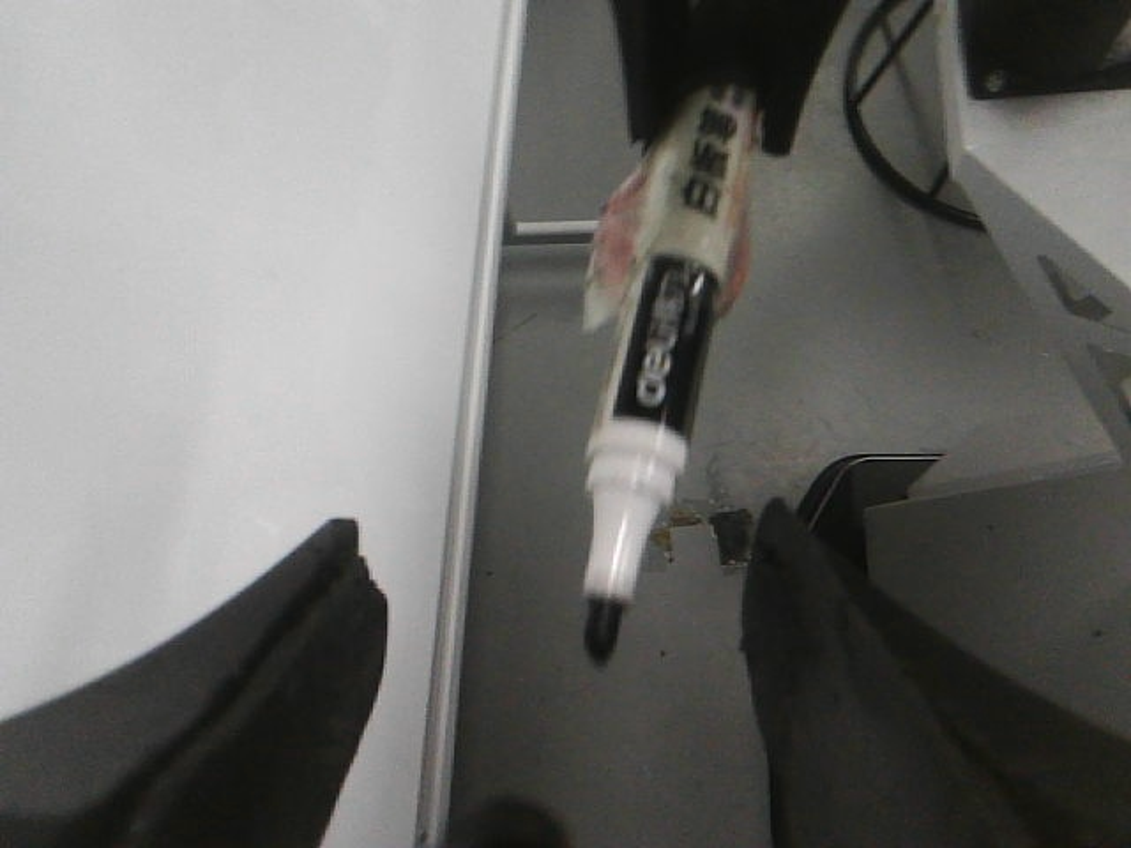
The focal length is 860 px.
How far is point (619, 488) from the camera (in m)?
0.12
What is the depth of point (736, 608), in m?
1.06
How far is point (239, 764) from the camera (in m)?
0.07
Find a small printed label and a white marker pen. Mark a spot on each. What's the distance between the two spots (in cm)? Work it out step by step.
Small printed label: pixel (665, 354), depth ~ 13.1 cm
White marker pen: pixel (700, 159), depth ~ 14.7 cm
Gap across the image ~ 3.4 cm
Depth gap = 14.7 - 13.1 = 1.6 cm
Straight-line distance = sqrt(gap across the image**2 + depth gap**2) = sqrt(3.4**2 + 1.6**2) = 3.8 cm
